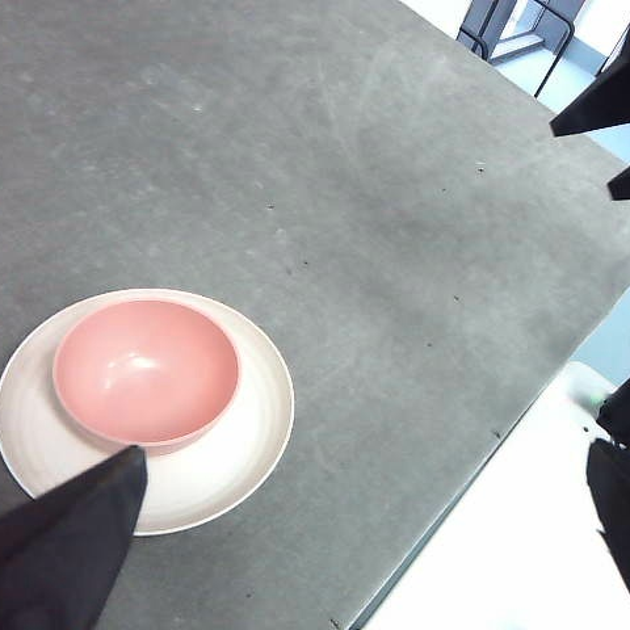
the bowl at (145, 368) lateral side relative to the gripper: left
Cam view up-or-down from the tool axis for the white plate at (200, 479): down
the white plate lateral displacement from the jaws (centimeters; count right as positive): -12.2
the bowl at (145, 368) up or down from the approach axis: down
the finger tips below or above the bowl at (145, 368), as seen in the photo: below
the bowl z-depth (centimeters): 46.9
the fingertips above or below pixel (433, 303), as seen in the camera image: below
